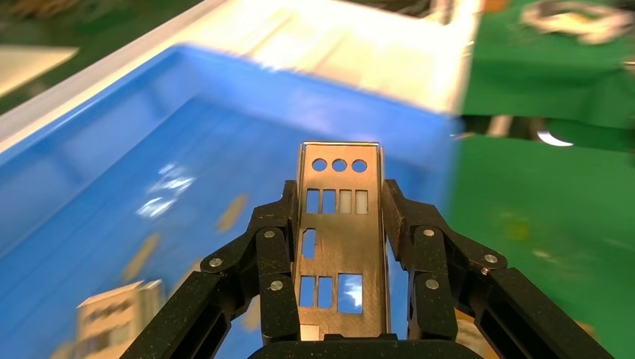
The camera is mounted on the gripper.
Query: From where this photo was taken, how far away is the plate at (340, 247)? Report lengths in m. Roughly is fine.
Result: From the viewpoint of this photo, the plate at (340, 247) is 0.15 m away.
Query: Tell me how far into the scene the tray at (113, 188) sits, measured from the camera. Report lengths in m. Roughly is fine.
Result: The estimated depth of the tray at (113, 188) from the camera is 0.30 m.
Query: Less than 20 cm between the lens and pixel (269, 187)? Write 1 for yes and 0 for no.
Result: 0
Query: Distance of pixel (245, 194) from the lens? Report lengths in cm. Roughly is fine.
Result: The depth of pixel (245, 194) is 30 cm.
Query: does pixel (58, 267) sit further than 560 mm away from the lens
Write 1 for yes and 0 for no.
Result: 0
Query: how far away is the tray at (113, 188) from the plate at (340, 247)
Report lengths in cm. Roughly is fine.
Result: distance from the plate at (340, 247) to the tray at (113, 188) is roughly 25 cm
